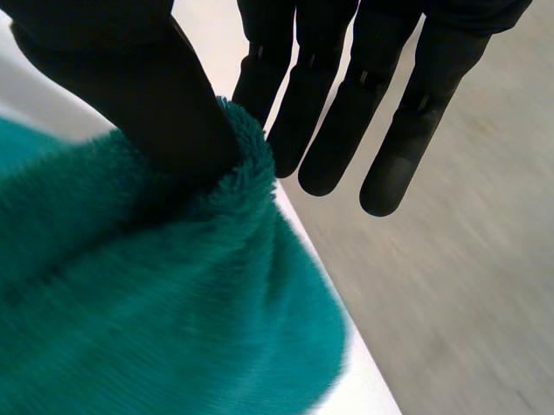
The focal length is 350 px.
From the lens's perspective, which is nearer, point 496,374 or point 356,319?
point 496,374

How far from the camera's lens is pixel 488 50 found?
687mm

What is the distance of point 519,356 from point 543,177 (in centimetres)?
28.7

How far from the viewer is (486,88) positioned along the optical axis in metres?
0.66

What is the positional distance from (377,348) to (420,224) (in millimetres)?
238

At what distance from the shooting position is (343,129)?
0.13 m

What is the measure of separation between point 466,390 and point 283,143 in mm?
567

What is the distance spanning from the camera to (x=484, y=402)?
19.98 inches

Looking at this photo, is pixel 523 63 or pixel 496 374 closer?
pixel 496 374

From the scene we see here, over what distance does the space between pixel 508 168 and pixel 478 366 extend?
0.33m

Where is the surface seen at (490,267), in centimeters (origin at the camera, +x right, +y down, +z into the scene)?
(34.8, 9.8, 56.0)

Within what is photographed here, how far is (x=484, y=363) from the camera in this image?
20.58 inches

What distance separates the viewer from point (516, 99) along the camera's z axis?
62.8cm

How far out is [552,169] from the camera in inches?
22.03

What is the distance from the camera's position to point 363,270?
2.214 ft

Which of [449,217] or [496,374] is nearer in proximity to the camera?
[496,374]

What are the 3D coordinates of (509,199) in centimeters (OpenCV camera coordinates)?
(39.3, -1.3, 57.9)

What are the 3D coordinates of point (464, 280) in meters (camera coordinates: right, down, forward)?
(0.313, 0.121, 0.575)

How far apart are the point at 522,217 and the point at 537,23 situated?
0.39 m

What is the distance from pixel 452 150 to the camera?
660 mm

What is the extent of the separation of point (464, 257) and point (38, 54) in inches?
25.47
